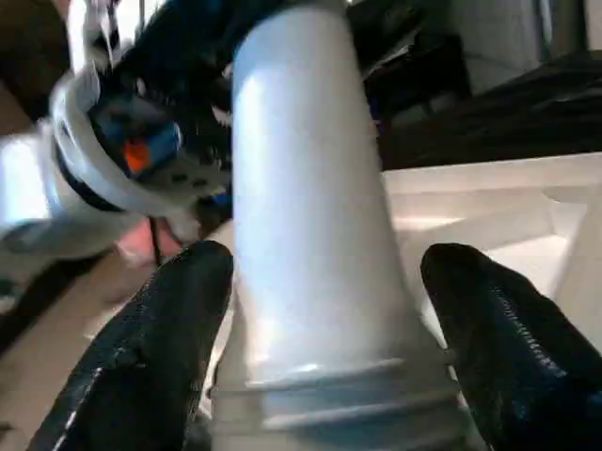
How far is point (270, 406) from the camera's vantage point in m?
0.065

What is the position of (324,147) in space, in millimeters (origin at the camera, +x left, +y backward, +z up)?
(-6, -82, 19)

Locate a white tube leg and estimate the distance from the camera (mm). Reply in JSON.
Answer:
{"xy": [315, 215], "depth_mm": 76}

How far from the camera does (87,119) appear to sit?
0.442 feet

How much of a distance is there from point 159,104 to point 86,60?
32mm

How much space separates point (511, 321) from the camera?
0.068m

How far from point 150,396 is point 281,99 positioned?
6.8 centimetres

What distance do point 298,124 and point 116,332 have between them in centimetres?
5.7

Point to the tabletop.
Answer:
(490, 202)

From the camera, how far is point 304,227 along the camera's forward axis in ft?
0.248

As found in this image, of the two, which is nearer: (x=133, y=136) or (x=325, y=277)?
(x=325, y=277)

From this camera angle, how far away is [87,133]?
0.439 ft

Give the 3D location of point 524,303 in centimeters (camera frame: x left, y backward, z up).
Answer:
(-4.3, -7.0, -1.4)

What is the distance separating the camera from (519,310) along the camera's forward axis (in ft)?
0.227

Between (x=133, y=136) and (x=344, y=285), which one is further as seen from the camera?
(x=133, y=136)

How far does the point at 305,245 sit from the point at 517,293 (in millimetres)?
43

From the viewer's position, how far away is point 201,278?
82 mm

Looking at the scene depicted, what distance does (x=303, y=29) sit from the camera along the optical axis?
9.4 centimetres

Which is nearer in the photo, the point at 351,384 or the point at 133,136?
the point at 351,384
